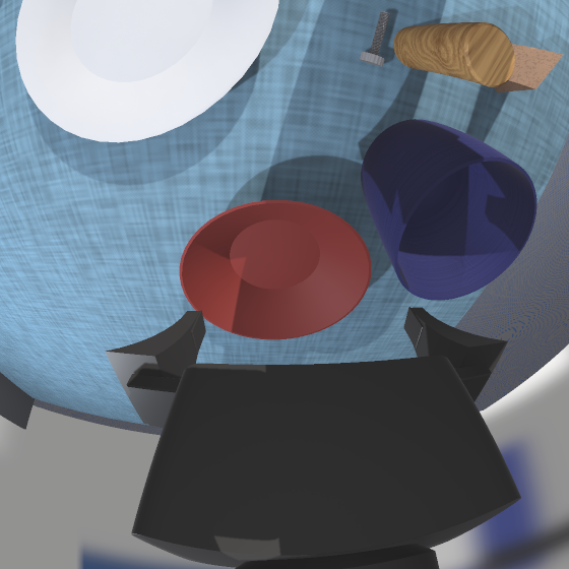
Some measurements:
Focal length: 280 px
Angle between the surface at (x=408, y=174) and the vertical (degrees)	1
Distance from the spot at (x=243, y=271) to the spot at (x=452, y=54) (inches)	8.7
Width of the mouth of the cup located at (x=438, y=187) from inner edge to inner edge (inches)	3.7
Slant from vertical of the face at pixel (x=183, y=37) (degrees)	90
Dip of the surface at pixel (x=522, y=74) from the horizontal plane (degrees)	90
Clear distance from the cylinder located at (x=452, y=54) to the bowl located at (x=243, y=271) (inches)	4.2
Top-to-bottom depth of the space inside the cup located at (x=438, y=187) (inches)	3.1
